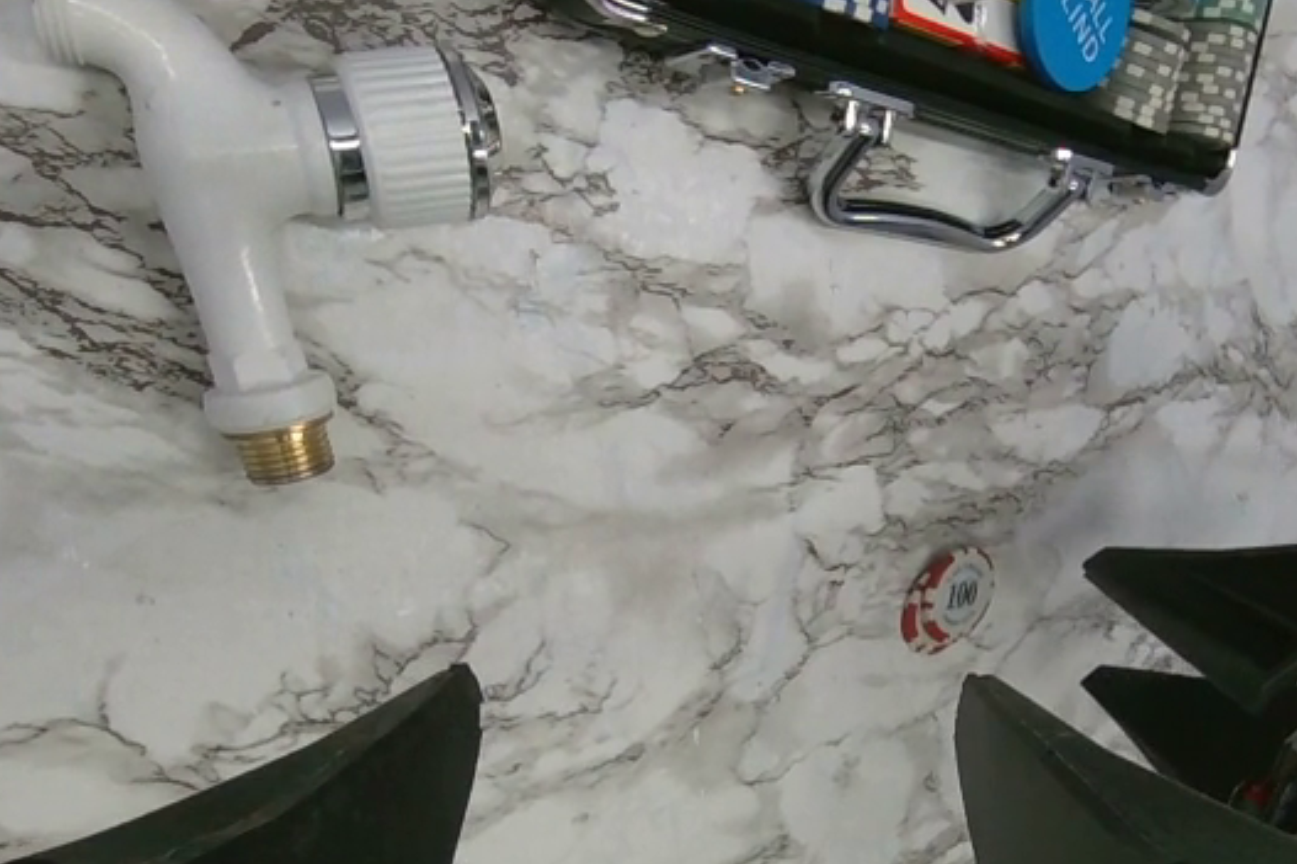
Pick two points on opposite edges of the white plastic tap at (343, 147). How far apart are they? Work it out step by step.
Real size ≈ 7.4 cm
Opposite edges: (166, 227), (483, 85)
Apparent size = sqrt((483 - 166)^2 + (227 - 85)^2) = 347 px
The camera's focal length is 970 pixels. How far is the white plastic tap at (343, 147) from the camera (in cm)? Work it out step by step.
Distance from the camera = focal length * real size / apparent size = 970 * 7.4 / 347 = 20.7 cm
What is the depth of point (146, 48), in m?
0.188
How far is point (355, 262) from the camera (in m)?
0.240
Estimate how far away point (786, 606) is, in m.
0.365
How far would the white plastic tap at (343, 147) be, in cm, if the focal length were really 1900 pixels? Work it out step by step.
Distance from the camera = focal length * real size / apparent size = 1900 * 7.4 / 347 = 40.5 cm
